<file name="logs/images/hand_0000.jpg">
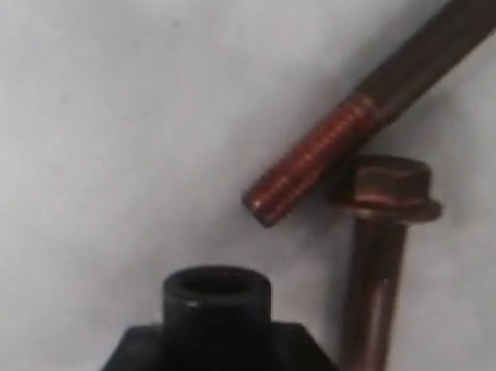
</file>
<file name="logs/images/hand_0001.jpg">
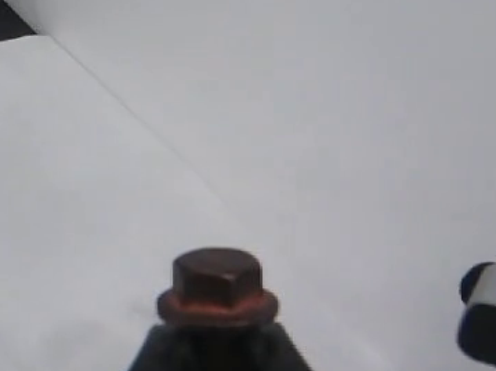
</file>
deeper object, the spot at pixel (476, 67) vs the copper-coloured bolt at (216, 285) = spot at pixel (476, 67)
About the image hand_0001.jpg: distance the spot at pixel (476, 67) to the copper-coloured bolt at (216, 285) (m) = 0.526
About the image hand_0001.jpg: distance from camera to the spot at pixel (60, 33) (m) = 0.724
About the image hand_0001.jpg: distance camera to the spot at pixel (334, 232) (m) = 0.675
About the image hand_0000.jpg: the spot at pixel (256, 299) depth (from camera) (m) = 0.102
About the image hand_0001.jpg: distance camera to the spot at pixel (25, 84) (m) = 0.638
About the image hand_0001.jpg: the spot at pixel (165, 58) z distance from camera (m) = 0.687
